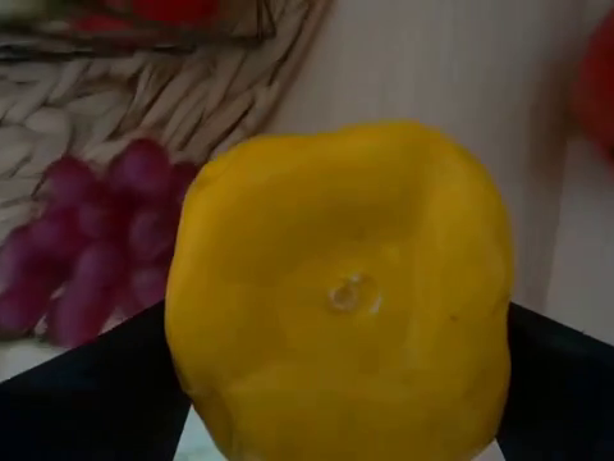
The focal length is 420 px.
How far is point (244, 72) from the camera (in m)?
0.178
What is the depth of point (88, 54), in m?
0.188
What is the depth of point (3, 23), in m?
0.193
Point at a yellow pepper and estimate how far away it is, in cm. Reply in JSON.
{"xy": [340, 279], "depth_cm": 7.8}
